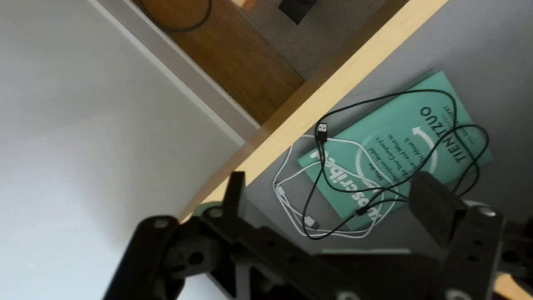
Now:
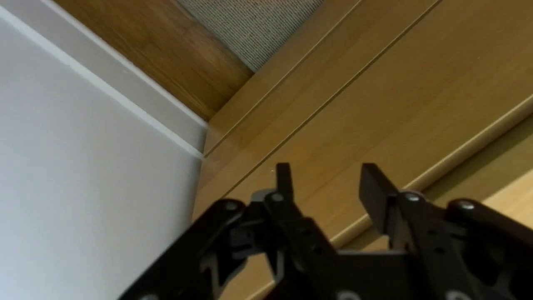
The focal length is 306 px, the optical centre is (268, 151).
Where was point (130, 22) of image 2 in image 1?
[251, 82]
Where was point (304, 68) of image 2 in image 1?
hidden
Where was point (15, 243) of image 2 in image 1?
hidden
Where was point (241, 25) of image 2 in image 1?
hidden
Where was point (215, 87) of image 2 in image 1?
hidden
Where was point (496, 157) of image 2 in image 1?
out of view
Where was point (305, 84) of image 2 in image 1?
hidden
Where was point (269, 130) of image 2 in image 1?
hidden
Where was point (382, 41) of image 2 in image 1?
hidden
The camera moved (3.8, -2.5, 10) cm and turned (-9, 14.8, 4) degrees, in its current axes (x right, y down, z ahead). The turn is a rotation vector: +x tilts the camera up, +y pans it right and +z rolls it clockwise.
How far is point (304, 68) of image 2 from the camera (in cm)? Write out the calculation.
Same point in image 1: hidden, so can't triangulate
Depth ≈ 61.3 cm
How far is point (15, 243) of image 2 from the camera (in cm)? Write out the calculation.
Same point in image 1: hidden, so can't triangulate
Depth ≈ 39.4 cm
